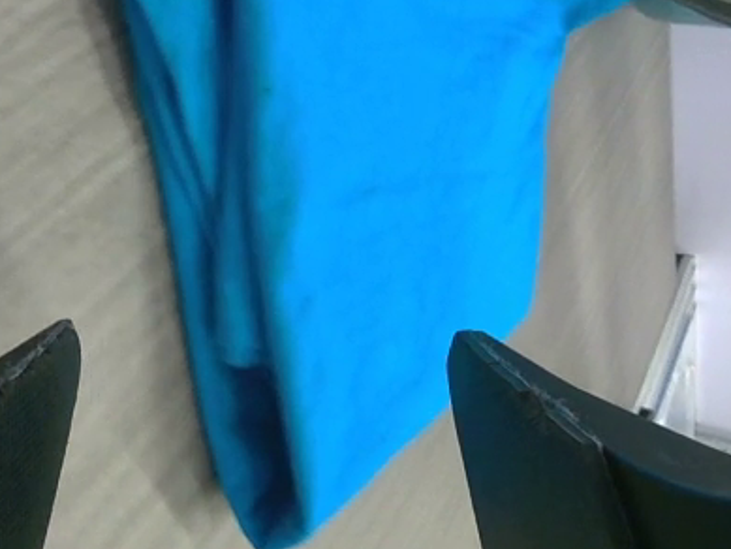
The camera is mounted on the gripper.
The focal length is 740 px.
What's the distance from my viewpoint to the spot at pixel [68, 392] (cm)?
13.4 cm
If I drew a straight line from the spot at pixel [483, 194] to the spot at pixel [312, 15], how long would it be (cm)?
13.1 cm
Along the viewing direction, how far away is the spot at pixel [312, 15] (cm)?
18.4 cm
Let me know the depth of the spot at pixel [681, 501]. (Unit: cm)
6.9 cm
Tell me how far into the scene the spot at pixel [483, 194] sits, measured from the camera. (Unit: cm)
29.6 cm
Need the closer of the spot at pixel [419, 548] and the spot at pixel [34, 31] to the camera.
the spot at pixel [34, 31]
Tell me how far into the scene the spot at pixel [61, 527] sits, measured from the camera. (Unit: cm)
18.0 cm
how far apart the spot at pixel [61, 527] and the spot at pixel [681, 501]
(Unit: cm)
15.8 cm
